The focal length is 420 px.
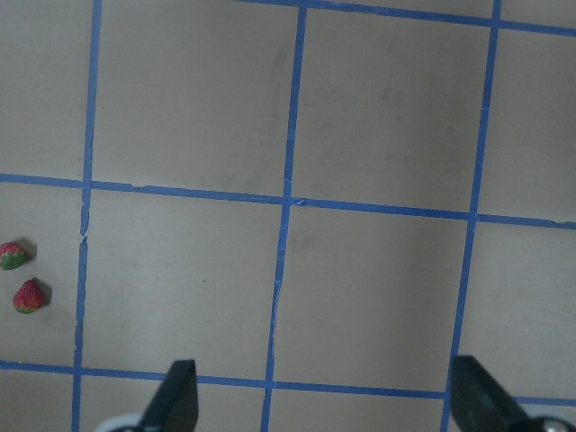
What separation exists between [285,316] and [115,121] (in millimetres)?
319

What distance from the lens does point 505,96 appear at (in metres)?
0.52

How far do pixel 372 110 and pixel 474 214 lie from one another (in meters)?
0.18

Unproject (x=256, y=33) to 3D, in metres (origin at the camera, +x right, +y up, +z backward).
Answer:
(-0.040, 0.219, -0.498)

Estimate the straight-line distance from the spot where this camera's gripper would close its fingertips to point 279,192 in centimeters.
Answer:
36.9

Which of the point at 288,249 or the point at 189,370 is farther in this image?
the point at 288,249

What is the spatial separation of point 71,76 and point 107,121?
66 millimetres

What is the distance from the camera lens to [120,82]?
19.61 inches

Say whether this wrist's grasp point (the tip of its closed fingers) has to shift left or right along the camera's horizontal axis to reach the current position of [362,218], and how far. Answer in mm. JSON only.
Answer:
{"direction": "right", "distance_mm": 79}

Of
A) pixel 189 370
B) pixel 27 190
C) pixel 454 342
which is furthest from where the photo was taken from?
pixel 454 342

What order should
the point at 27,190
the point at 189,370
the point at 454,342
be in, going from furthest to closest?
the point at 454,342 > the point at 27,190 > the point at 189,370

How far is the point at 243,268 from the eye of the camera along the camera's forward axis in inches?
20.70

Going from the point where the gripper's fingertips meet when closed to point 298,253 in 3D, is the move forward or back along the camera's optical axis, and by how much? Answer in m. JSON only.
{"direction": "forward", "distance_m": 0.366}

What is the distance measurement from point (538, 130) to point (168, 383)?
0.55 meters

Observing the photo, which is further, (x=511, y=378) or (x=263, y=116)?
(x=511, y=378)

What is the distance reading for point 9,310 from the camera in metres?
0.52

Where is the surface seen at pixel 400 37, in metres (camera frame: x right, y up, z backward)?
(0.134, 0.217, -0.504)

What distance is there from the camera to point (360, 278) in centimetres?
53.2

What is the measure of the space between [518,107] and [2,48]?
2.058ft

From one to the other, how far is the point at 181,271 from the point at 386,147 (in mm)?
298

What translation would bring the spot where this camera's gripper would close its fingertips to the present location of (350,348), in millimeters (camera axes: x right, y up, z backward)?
(67, -113, -381)

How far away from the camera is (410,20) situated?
50.3 cm

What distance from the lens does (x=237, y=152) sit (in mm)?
511

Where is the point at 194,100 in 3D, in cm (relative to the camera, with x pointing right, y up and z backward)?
(-11.4, 14.1, -50.3)

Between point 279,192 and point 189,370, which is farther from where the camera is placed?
point 279,192

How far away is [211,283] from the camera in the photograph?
0.53 m

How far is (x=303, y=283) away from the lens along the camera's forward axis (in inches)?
20.88
